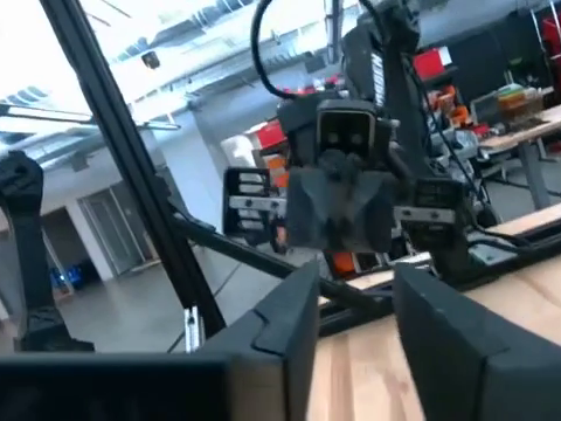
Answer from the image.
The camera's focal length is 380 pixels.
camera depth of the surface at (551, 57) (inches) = 143.0
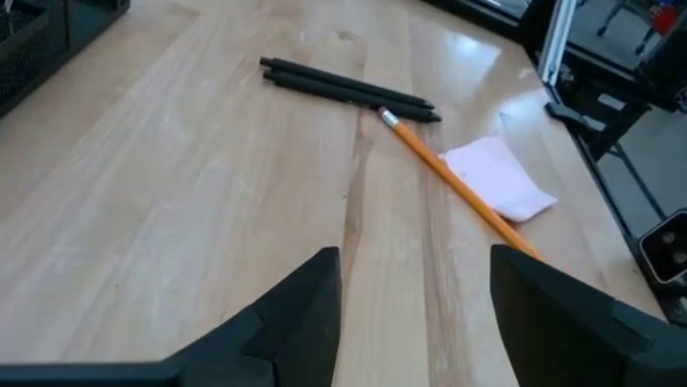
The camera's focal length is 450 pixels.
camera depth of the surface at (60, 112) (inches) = 9.2
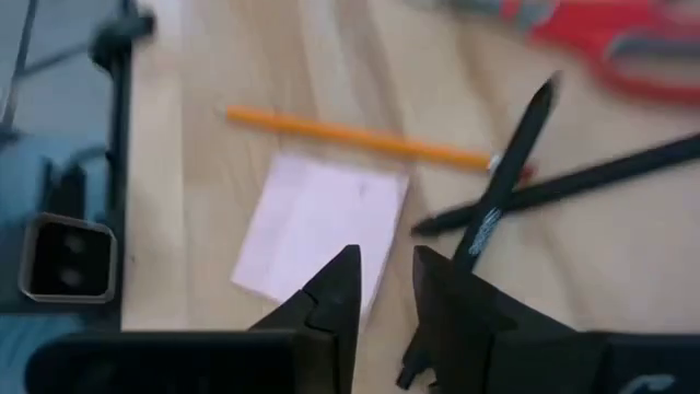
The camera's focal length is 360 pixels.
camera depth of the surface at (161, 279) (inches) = 8.0
